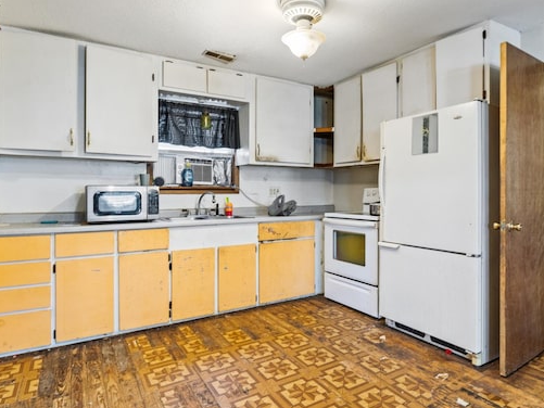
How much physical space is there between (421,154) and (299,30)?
49.4 inches

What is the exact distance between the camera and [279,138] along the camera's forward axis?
383cm

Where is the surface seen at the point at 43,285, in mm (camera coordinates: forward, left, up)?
(2606, 1602, -575)

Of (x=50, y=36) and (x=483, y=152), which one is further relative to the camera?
(x=50, y=36)

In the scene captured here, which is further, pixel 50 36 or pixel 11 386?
pixel 50 36

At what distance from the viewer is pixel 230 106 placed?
12.7 feet

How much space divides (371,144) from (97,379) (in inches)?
115

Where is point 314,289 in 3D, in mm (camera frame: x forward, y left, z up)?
(3803, -463, -912)

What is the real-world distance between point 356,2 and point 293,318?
2551 mm

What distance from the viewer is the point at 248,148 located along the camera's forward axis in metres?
3.71

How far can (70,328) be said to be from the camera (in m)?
2.70

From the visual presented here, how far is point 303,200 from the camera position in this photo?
4387 mm

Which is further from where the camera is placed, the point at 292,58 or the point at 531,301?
the point at 292,58

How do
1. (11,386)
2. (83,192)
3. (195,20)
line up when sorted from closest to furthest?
1. (11,386)
2. (195,20)
3. (83,192)

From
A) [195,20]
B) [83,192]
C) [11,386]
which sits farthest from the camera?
[83,192]

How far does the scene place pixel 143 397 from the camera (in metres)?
2.03

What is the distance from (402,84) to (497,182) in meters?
1.28

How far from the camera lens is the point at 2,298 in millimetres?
2506

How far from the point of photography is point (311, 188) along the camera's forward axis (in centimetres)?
443

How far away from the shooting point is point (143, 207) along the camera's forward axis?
9.81 ft

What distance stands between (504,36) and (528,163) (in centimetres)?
102

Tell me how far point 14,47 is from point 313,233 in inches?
117

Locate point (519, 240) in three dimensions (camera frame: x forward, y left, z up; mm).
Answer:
(2172, -1579, -231)
